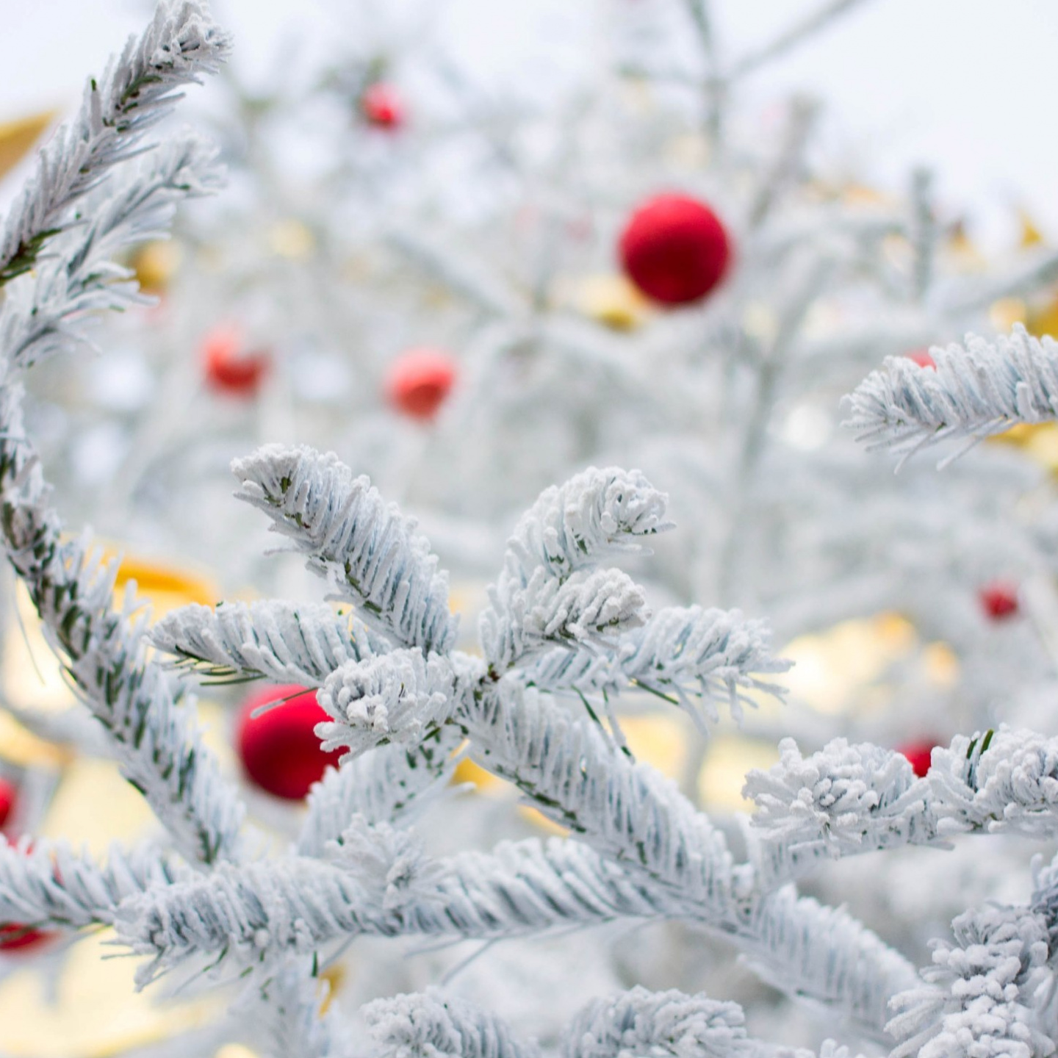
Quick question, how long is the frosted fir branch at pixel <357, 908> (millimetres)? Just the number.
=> 160
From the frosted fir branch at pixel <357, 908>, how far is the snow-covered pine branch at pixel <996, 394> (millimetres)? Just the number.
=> 242
